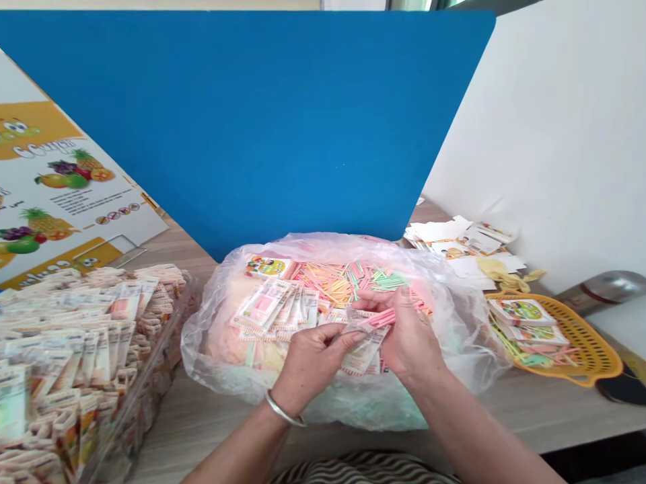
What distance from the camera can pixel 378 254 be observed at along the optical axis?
39.2cm

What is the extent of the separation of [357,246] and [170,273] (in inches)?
15.89

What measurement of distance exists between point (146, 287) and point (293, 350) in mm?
341

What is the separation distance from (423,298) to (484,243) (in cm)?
32.7

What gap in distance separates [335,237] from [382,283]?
0.158 meters

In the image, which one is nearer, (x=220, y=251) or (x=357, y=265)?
(x=357, y=265)

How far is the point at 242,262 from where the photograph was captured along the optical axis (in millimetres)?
432

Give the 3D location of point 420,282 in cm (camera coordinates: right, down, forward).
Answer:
(20.4, 11.2, 44.1)

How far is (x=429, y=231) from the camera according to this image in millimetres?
715

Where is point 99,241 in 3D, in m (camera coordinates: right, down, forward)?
(-0.696, 0.000, 0.686)

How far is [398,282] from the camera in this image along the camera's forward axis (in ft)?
1.425

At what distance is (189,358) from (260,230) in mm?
367

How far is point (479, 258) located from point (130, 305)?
0.837 meters

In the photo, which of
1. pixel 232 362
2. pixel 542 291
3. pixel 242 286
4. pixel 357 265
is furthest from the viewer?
pixel 542 291

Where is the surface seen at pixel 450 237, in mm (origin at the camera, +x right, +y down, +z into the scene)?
(415, -22, 683)

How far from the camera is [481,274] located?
0.571 metres

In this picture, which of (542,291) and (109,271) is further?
(542,291)

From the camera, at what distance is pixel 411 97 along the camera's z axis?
14.72 inches

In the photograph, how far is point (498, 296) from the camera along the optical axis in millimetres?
469

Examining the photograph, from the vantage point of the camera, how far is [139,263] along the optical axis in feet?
2.391

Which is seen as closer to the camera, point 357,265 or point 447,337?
point 447,337

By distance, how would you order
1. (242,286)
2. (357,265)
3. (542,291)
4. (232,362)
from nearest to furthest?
(232,362)
(242,286)
(357,265)
(542,291)

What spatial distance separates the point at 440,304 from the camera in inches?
15.71
